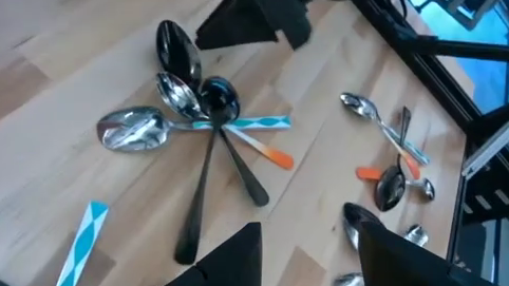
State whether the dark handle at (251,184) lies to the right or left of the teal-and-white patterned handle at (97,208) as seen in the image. right
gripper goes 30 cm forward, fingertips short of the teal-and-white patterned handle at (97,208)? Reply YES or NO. NO.
